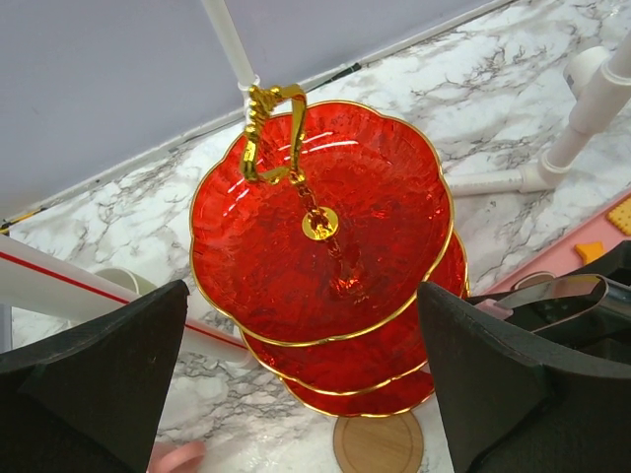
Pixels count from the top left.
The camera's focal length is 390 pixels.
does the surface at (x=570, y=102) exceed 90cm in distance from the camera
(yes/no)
no

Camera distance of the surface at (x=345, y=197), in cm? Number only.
24.6

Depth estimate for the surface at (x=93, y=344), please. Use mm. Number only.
88

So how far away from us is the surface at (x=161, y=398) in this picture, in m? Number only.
0.125

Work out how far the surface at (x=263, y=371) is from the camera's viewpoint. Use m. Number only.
0.441

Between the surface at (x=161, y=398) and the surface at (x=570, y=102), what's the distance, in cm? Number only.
58.8

